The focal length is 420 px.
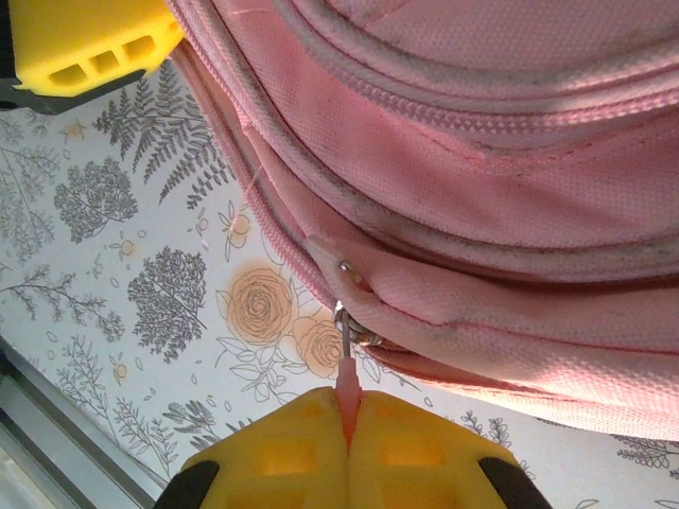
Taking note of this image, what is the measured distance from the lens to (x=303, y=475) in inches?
2.38

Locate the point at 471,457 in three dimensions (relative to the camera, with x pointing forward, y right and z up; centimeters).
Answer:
(6.3, 2.0, -3.1)

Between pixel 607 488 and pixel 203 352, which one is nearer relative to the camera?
pixel 607 488

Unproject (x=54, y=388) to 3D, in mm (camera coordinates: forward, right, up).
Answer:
(259, -182, -85)

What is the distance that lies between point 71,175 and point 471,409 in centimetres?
27.8

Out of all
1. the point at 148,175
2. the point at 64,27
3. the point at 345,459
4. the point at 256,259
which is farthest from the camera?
the point at 148,175

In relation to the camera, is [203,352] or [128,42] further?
[203,352]

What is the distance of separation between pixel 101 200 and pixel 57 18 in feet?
0.516

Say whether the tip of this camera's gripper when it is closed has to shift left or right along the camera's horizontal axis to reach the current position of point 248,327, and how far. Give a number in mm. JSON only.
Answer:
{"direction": "left", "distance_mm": 49}

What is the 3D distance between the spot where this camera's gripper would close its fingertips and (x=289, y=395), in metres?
0.113

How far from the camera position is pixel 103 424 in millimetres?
241

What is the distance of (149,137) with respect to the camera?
0.810 ft

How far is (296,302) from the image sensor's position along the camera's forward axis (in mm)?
201

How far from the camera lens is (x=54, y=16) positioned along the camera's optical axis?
0.120 metres

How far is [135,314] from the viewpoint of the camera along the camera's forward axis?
239mm

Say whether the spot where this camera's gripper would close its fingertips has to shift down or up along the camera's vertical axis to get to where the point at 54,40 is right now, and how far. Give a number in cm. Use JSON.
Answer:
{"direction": "up", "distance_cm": 9.8}

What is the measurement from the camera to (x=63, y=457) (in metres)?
0.251

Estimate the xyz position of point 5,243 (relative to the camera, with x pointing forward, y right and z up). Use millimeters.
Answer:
(289, -238, 8)

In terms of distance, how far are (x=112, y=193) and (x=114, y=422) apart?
13.7 centimetres

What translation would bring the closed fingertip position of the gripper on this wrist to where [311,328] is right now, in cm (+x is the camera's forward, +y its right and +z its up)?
(10.4, -1.6, 0.0)

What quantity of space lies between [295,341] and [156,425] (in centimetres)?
9.9

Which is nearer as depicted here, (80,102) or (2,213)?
(80,102)

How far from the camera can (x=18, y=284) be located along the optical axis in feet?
0.921

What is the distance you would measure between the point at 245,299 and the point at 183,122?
111mm

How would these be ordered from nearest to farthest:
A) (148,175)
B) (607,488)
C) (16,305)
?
(607,488)
(148,175)
(16,305)

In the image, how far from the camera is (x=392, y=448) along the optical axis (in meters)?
0.070

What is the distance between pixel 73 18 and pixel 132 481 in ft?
0.749
